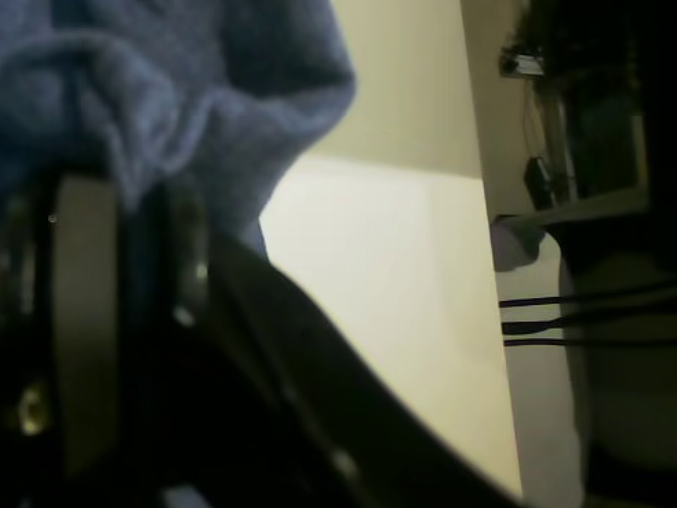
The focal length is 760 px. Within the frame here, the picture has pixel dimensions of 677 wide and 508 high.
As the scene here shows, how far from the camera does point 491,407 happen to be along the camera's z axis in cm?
36.3

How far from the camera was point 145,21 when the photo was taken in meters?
0.145

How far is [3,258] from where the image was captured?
0.089 meters

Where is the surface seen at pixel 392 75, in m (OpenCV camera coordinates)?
(0.018, -0.068, 0.301)

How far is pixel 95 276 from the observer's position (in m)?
0.093

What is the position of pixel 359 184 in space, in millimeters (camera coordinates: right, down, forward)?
(6, -25, 274)

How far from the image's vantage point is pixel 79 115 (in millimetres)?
115

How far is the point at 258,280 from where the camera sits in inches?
3.69

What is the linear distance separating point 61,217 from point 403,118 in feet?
0.732

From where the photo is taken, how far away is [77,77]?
11.5cm

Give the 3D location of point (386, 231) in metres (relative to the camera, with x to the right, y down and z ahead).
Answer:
(0.016, -0.008, 0.288)

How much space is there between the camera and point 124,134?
0.375ft

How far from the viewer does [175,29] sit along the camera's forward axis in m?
0.148

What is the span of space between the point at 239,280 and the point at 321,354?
0.051 feet

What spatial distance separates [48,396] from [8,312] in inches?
0.58
